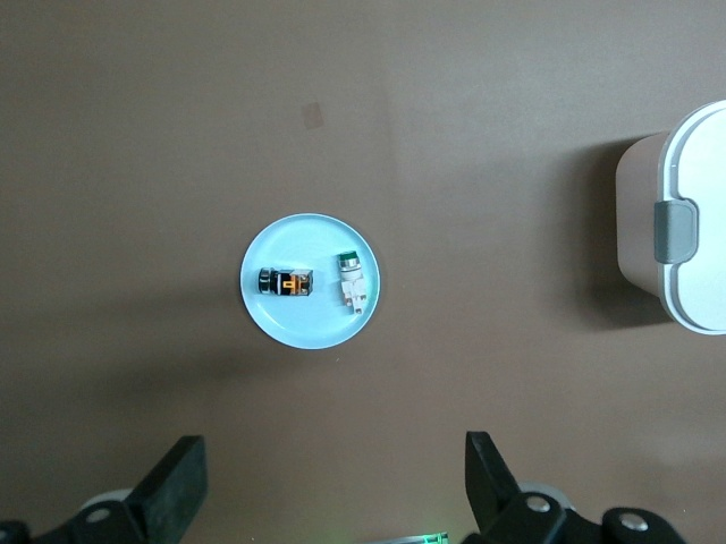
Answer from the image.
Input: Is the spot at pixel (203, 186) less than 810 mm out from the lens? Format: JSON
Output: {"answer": true}
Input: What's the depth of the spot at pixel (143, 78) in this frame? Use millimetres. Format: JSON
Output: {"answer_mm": 548}
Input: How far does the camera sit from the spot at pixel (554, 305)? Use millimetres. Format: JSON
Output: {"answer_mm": 610}
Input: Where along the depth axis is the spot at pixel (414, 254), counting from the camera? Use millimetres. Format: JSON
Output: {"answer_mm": 595}
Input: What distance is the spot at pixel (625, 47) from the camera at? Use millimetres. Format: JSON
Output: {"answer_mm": 544}
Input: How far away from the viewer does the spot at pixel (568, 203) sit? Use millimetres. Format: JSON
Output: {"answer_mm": 583}
